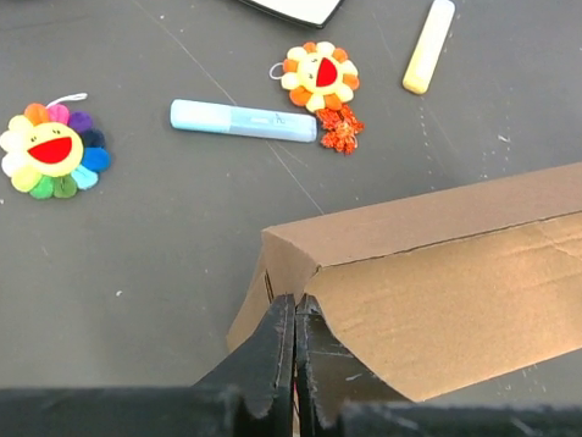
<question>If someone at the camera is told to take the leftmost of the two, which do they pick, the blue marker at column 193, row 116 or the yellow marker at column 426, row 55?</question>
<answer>the blue marker</answer>
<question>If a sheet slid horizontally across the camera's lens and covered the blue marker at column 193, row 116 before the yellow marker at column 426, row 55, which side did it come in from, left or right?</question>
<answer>left</answer>
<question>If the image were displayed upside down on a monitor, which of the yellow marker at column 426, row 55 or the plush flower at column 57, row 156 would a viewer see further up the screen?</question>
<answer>the plush flower</answer>
